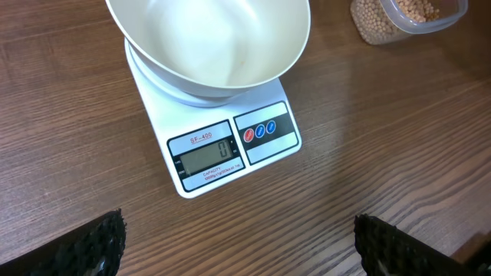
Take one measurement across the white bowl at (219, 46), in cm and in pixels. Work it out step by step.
True span ≈ 13.2 cm
Edges: (133, 48), (304, 48)
Span in the image = 304 - 133 = 171 px
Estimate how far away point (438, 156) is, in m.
0.386
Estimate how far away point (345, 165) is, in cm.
32.7
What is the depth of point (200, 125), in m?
0.253
